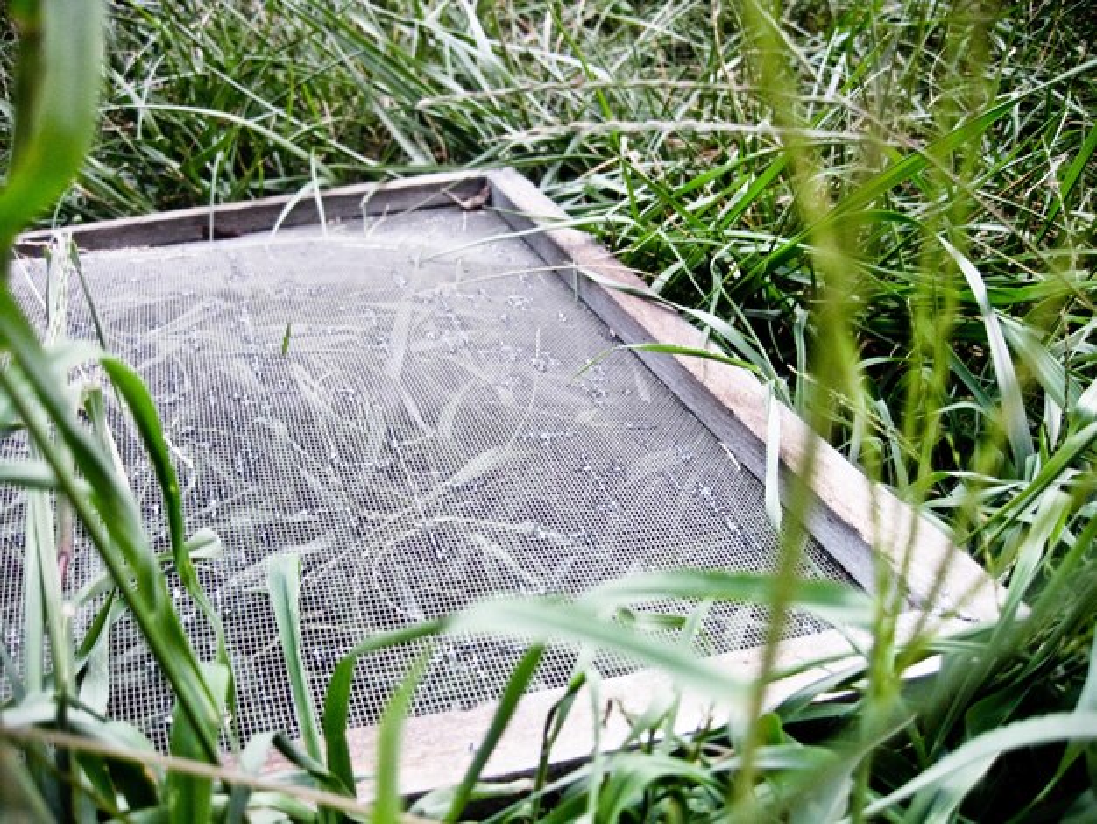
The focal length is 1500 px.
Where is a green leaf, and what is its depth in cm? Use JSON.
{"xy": [999, 362], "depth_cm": 93.6}
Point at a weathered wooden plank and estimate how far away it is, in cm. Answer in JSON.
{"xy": [745, 423], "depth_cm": 98.8}
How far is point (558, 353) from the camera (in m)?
1.123
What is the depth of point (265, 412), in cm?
101.3
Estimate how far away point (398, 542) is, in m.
0.895
